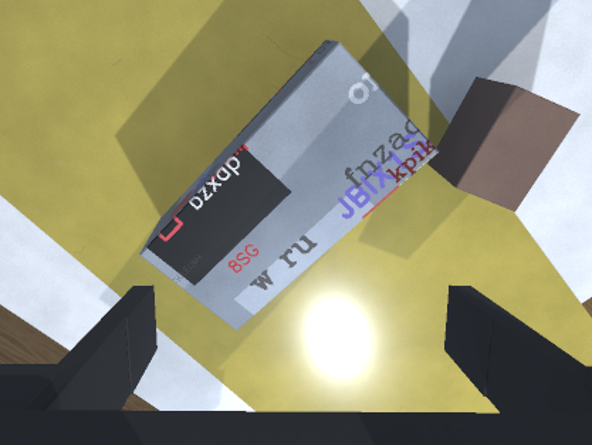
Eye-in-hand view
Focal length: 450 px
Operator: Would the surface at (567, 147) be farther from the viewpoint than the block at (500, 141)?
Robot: Yes
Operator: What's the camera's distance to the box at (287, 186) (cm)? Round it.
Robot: 20cm
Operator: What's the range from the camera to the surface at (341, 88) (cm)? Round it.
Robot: 18cm
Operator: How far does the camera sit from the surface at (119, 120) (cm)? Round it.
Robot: 23cm
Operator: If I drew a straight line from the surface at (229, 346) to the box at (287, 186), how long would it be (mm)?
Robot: 135mm
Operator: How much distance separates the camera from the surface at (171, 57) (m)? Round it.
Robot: 0.22m
